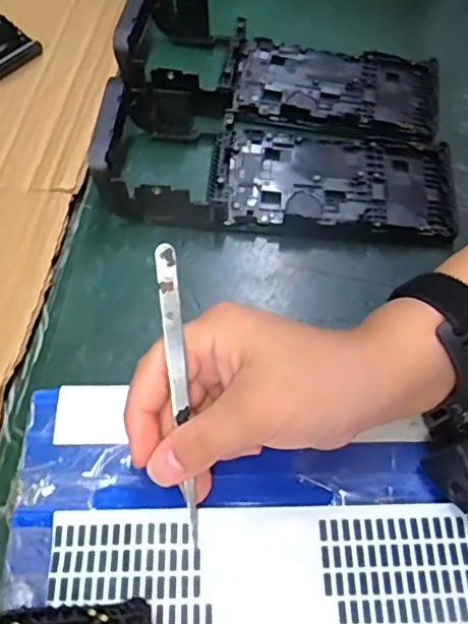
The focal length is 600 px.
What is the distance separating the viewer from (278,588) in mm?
267

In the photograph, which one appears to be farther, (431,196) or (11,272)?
(431,196)

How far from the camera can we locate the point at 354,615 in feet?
0.86

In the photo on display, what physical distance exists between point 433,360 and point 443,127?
0.21 meters

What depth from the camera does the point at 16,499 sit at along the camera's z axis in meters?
0.28

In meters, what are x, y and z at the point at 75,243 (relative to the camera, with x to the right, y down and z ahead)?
(-0.095, -0.041, 0.362)

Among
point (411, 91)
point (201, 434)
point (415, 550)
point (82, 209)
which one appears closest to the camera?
point (201, 434)

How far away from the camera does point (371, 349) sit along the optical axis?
252 mm

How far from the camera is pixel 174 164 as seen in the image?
1.288ft

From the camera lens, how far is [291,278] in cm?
35.2

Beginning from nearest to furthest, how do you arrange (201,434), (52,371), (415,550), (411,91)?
(201,434) → (415,550) → (52,371) → (411,91)

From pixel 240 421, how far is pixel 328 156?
8.57 inches

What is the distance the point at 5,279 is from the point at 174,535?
16.7cm

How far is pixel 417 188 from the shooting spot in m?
0.38

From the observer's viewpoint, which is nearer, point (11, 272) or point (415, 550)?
point (415, 550)

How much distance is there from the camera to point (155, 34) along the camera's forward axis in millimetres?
452

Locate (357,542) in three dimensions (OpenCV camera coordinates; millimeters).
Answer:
(55, 103, 276)

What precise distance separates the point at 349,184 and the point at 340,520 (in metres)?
0.20

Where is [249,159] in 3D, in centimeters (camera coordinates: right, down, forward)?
(1.0, -9.8, 38.6)

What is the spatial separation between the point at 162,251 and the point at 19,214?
152 mm

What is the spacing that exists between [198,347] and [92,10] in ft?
1.04

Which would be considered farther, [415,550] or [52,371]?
[52,371]

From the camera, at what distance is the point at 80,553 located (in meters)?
0.27
